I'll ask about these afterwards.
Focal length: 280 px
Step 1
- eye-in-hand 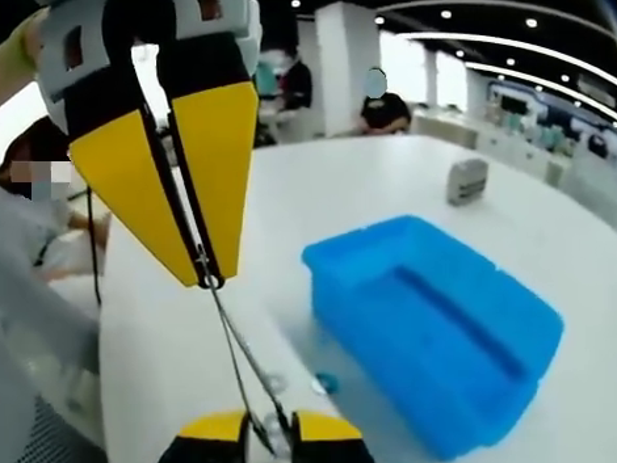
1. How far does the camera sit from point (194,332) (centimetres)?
18.9 cm.
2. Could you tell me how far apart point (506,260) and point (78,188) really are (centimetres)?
455.6 cm.
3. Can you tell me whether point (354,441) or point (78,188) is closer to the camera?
Point (354,441).
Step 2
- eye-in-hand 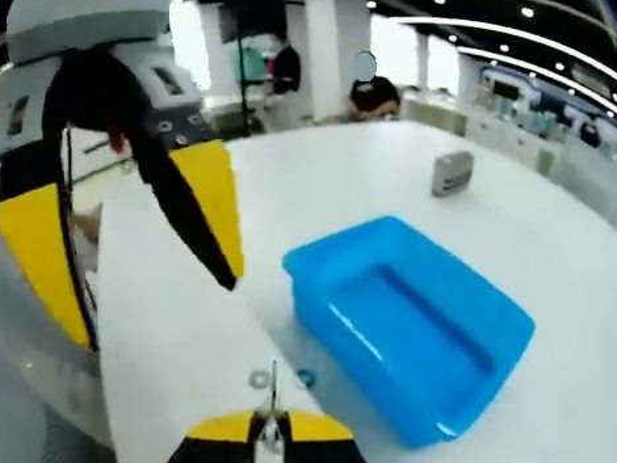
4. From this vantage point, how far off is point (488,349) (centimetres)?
17.4 cm.
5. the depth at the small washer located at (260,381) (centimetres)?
16.8 cm.
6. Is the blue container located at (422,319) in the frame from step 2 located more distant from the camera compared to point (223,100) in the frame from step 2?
No.
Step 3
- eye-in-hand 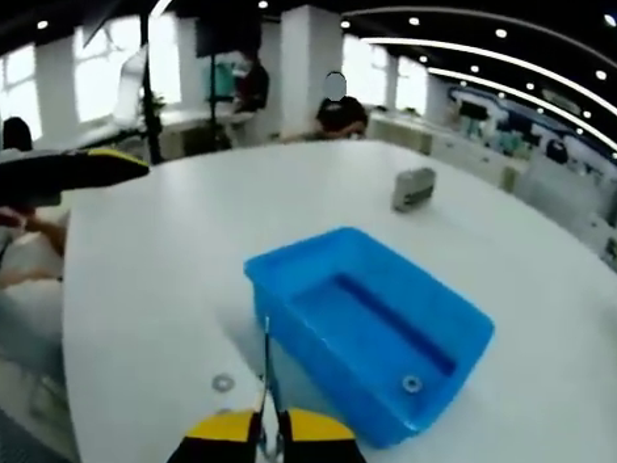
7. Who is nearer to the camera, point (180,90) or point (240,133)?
Point (240,133).
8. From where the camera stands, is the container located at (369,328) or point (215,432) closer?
Point (215,432).
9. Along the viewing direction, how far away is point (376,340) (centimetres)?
21.4 cm.
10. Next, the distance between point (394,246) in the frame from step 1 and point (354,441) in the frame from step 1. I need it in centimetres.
18.9 cm.
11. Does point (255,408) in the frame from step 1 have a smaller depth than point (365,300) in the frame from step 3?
Yes.
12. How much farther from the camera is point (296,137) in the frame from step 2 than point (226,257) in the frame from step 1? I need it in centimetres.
64.6 cm.
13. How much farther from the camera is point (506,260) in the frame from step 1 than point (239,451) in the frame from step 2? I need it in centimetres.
22.4 cm.
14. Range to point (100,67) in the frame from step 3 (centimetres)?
243.5 cm.
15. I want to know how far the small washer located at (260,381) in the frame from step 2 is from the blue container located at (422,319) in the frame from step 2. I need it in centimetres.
13.9 cm.
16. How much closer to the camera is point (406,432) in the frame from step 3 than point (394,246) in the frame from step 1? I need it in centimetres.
13.5 cm.
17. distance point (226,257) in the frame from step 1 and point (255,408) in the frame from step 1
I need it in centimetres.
12.5 cm.
